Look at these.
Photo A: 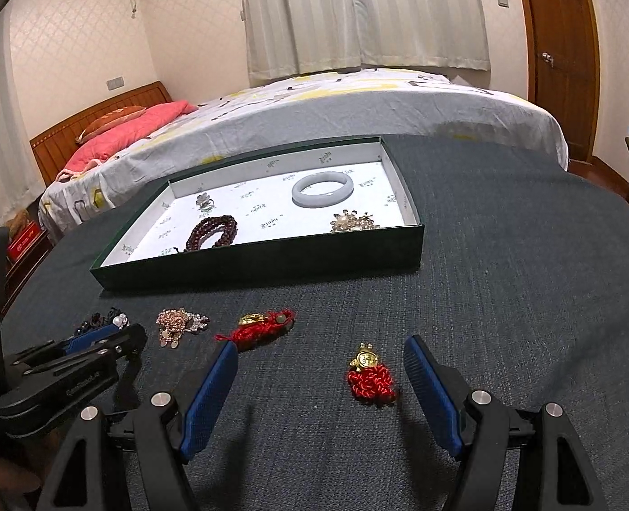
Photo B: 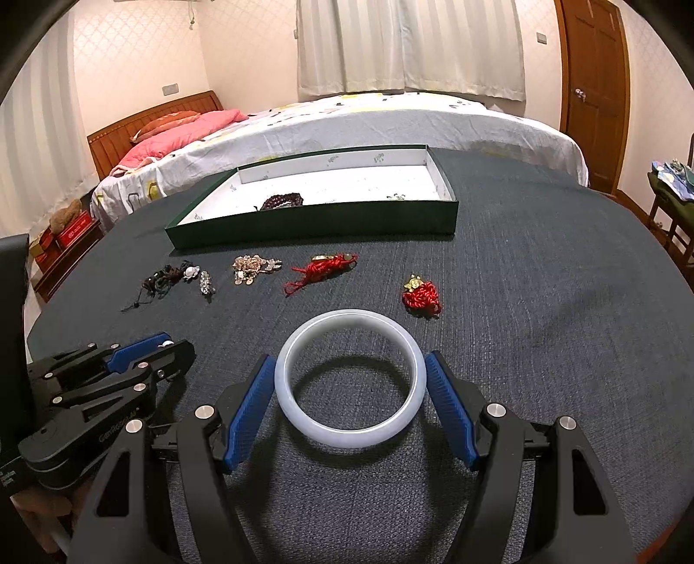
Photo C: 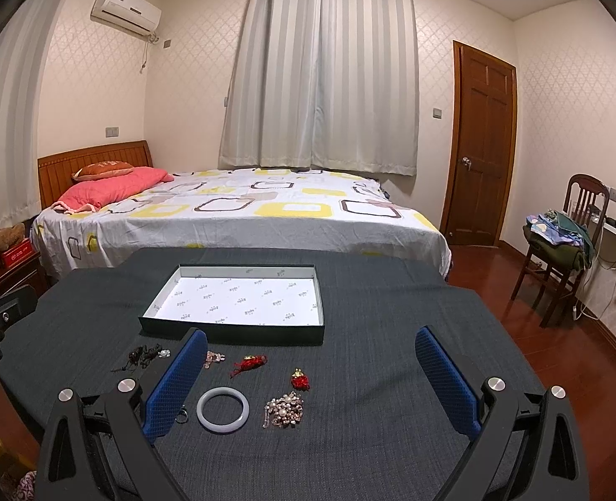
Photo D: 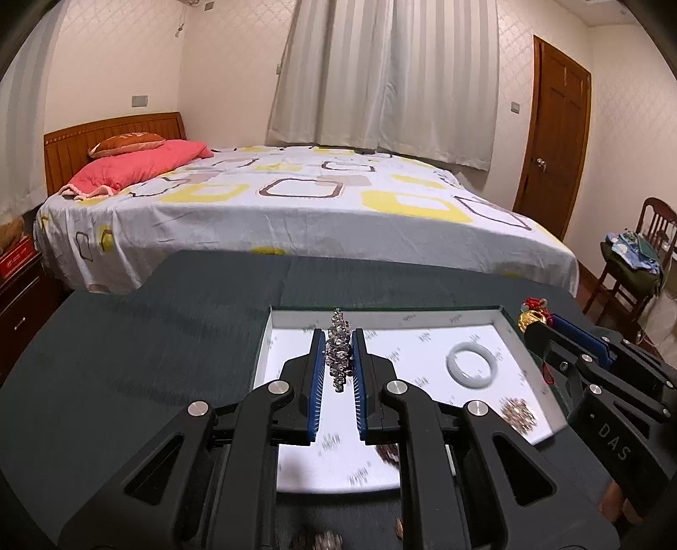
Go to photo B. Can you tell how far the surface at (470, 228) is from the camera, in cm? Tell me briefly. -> 23.7 cm, roughly.
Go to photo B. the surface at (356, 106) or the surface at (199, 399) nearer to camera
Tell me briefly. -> The surface at (199, 399).
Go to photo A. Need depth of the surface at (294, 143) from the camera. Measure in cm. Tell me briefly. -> 53.7 cm.
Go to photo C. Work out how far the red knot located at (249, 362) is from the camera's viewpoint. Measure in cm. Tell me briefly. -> Its depth is about 33.9 cm.
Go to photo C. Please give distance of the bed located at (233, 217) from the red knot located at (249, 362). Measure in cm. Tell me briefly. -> Roughly 55.3 cm.
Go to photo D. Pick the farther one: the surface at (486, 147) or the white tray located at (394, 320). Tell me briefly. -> The surface at (486, 147).
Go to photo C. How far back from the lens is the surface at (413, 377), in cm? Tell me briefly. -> Estimated at 32.1 cm.
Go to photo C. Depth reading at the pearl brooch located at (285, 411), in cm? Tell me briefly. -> It's roughly 26.6 cm from the lens.
